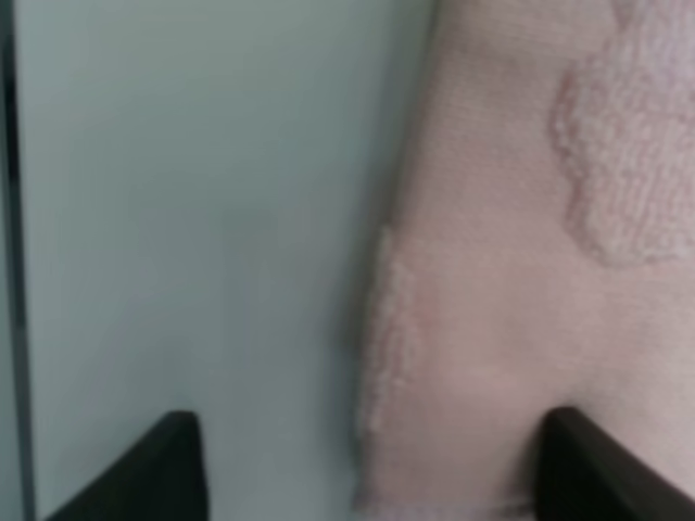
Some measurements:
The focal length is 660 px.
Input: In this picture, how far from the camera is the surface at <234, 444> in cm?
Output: approximately 12.2 cm
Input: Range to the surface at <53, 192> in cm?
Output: approximately 10.4 cm
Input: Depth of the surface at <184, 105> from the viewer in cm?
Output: approximately 9.9 cm
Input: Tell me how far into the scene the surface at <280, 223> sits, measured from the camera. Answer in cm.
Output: approximately 10.6 cm
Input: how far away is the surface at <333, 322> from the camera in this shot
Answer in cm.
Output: approximately 11.3 cm
